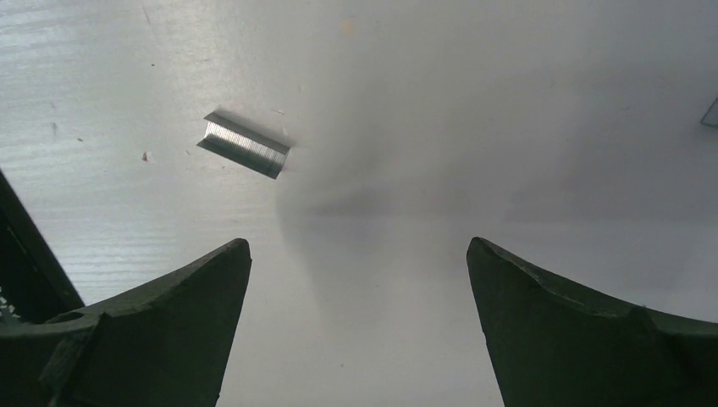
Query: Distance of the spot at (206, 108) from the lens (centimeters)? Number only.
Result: 14.4
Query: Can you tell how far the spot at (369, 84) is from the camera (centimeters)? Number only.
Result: 13.7
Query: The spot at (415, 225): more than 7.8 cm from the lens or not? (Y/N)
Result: Y
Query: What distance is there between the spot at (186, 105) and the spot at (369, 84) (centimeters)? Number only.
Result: 7.3
